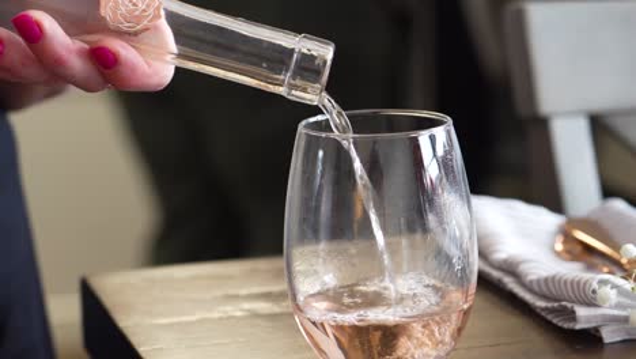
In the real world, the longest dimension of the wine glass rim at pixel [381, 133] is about 73 mm.
